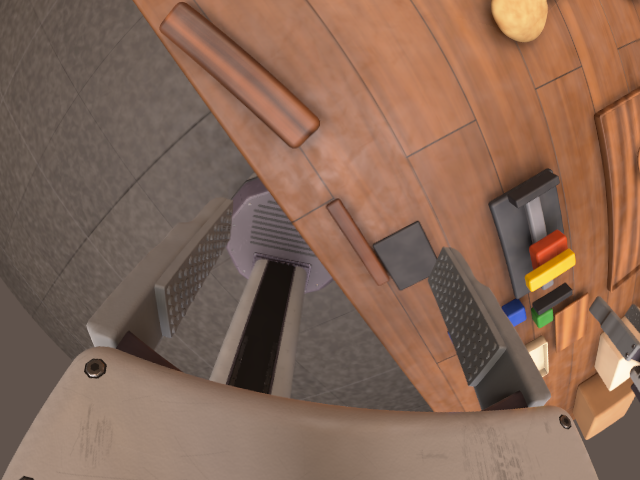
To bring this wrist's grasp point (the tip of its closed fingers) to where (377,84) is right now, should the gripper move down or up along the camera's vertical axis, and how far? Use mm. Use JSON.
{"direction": "up", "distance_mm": 223}

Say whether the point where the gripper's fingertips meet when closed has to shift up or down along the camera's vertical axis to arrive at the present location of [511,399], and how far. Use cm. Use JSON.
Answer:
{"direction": "down", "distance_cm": 4.5}

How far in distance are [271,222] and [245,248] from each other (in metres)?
0.16

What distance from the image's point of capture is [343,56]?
370mm

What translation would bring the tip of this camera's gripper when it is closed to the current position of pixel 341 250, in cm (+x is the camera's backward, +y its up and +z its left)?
(-36.9, -1.6, -2.8)

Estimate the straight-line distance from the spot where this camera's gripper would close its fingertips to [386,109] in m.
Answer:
0.33

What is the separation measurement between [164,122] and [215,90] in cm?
97.0

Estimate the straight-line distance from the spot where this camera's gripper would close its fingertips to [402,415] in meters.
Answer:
0.10

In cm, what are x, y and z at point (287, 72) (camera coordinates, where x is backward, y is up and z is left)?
(-38.4, 23.9, 4.6)

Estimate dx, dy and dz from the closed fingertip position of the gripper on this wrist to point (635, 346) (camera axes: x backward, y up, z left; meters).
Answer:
(-0.030, -0.110, -0.322)

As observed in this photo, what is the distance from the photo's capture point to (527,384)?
6.8 cm

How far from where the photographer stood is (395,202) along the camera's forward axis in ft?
1.54

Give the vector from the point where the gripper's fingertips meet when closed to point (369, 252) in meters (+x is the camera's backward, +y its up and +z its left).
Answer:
(-0.350, -0.019, -0.074)

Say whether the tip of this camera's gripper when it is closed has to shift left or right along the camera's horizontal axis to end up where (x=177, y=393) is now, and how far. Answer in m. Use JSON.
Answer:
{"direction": "left", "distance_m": 0.031}

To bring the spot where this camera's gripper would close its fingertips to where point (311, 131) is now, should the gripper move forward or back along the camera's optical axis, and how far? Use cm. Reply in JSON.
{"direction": "forward", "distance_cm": 25.7}

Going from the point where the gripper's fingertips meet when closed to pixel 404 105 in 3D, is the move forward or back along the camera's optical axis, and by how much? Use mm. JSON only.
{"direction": "forward", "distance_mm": 252}

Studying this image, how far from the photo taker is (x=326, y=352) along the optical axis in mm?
1750

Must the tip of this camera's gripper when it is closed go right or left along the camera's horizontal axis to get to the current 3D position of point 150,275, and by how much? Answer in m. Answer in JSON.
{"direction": "left", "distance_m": 0.057}

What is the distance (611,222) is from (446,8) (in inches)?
21.69

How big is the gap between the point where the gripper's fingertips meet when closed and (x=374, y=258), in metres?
0.37
